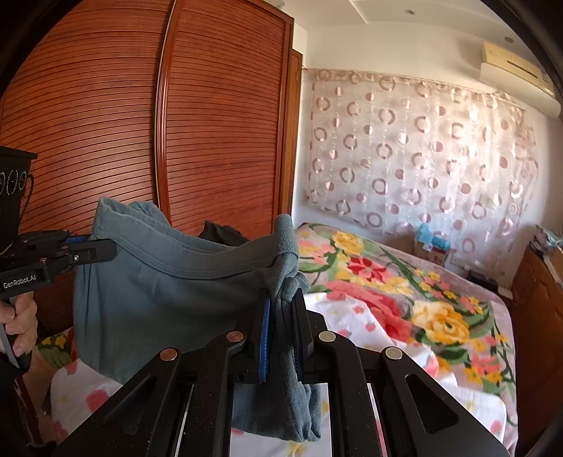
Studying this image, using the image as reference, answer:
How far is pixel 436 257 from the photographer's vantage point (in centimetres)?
139.9

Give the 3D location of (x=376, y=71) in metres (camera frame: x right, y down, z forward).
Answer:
(0.823, -1.441, 1.342)

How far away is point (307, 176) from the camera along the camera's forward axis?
6.984 ft

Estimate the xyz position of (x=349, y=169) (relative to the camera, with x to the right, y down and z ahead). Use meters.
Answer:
(0.626, -0.646, 1.842)

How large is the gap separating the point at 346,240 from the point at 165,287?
123.0 centimetres

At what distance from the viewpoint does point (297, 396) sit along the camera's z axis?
9.4 cm

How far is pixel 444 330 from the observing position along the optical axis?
0.667 m

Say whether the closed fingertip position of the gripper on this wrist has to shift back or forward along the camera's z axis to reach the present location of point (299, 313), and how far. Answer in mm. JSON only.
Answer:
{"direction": "back", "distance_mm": 33}

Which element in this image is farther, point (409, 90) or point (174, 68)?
point (409, 90)

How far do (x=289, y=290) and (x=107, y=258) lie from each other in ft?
0.515

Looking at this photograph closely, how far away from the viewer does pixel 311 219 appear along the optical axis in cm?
226.4

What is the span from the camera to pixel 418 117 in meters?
1.305

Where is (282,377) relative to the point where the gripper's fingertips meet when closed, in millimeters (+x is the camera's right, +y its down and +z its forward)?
(1, 30, -34)

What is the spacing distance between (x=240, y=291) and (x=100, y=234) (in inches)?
5.58

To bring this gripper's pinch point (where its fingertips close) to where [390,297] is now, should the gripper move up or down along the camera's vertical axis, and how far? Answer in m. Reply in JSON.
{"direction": "down", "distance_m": 0.203}

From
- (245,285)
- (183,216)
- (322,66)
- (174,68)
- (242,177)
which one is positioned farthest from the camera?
(322,66)

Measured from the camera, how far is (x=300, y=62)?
155.8cm

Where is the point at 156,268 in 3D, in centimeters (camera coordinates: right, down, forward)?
(-9.6, 2.1, 15.6)

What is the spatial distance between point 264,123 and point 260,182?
0.313 metres

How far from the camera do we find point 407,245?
1.725m

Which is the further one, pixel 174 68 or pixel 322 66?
pixel 322 66

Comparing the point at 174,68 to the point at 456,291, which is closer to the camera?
the point at 174,68

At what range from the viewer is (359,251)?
1184 mm

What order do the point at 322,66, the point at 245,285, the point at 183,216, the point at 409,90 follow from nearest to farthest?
the point at 245,285 < the point at 183,216 < the point at 409,90 < the point at 322,66

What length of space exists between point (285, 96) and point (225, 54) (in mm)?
449

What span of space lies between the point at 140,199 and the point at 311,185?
1.725 m

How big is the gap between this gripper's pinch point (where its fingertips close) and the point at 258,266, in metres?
0.027
